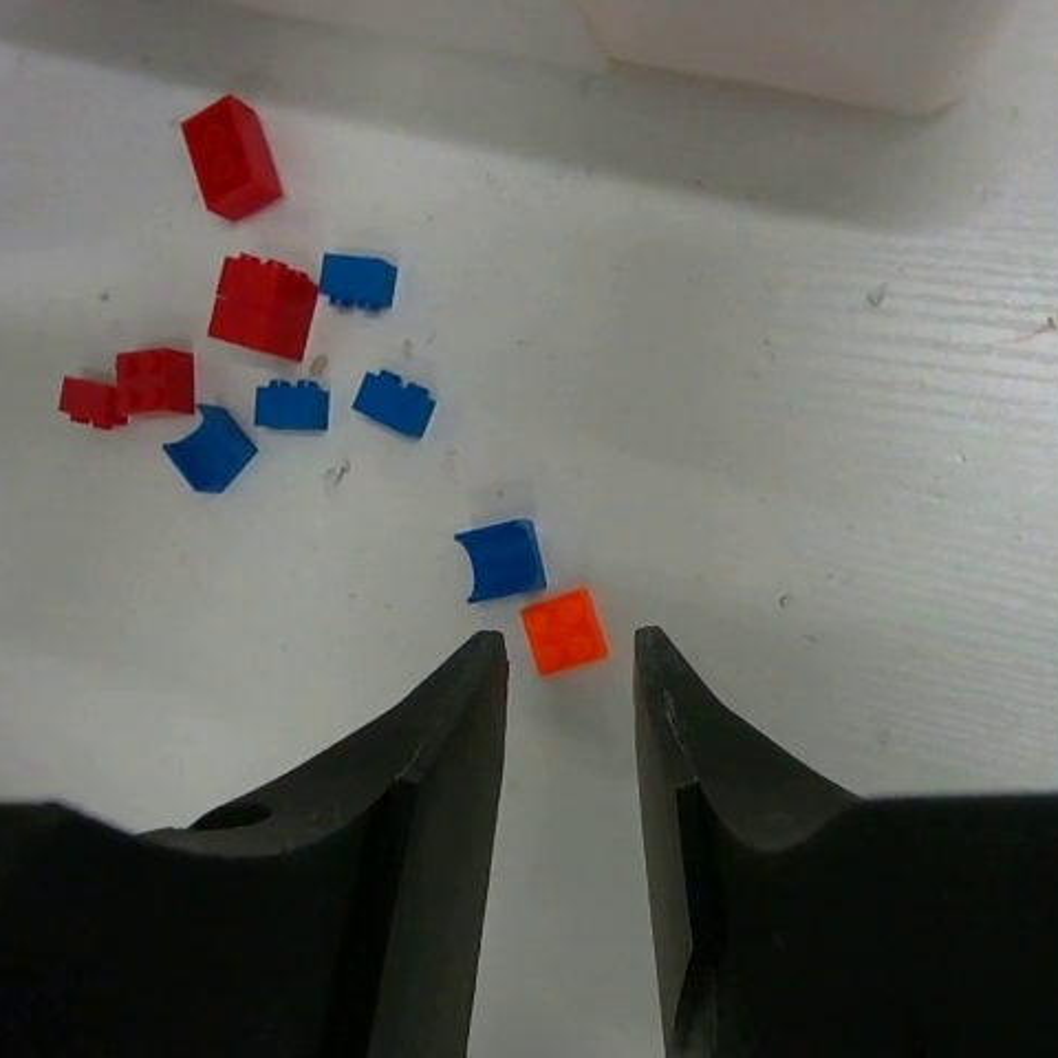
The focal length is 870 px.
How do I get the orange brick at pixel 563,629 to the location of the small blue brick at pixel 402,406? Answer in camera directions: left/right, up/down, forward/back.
left: 1.5in; up: 2.0in; forward: 0.3in
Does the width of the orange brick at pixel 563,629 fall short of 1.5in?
yes
